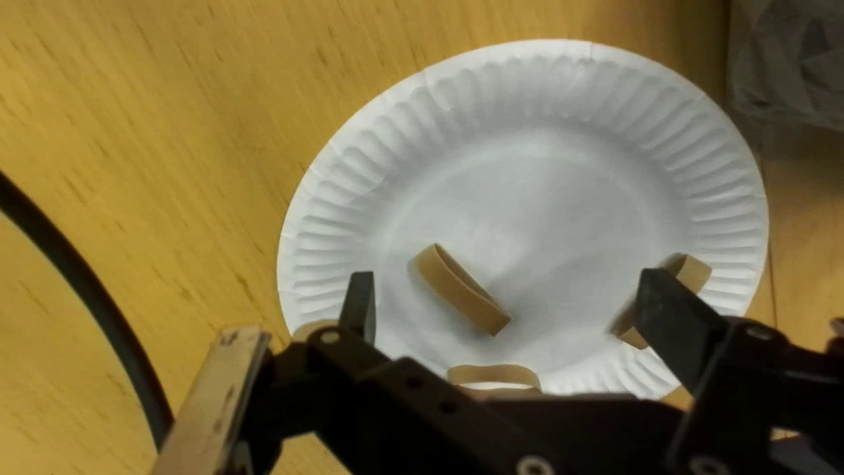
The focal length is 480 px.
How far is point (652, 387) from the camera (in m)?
0.268
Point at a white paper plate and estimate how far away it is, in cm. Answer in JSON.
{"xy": [541, 72], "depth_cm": 19.1}
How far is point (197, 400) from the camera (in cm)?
9.1
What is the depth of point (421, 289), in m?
0.246
